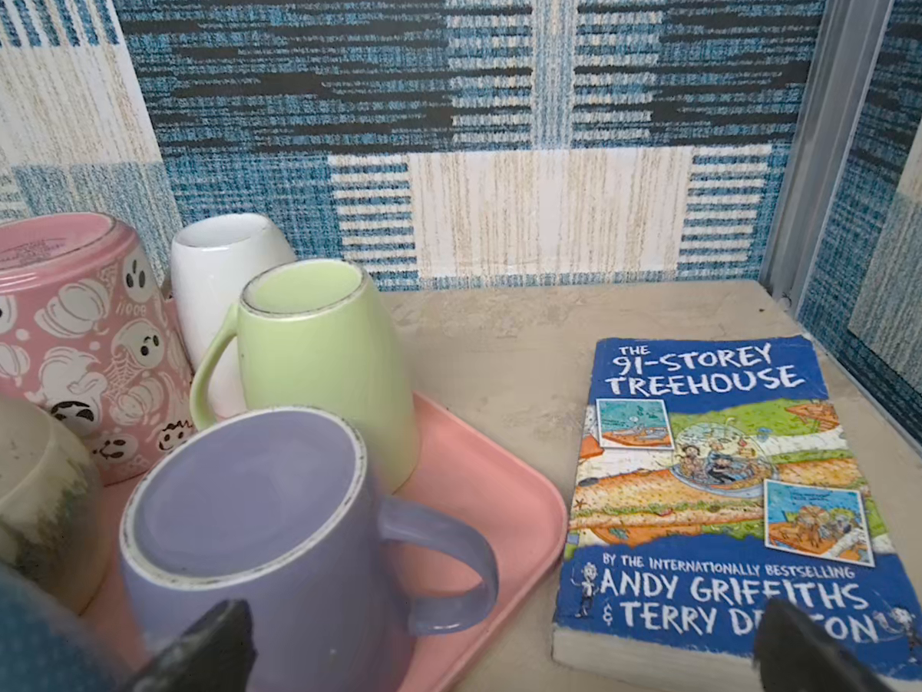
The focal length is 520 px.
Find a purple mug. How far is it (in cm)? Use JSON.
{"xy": [261, 518], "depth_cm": 16.1}
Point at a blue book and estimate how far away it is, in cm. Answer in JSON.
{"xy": [722, 505], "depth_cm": 23.4}
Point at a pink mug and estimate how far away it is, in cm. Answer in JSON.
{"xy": [41, 297], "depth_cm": 23.1}
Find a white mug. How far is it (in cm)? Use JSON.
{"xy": [225, 249], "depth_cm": 28.4}
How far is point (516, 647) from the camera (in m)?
0.215
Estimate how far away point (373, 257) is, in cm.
49.9
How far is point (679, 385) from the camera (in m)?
0.308
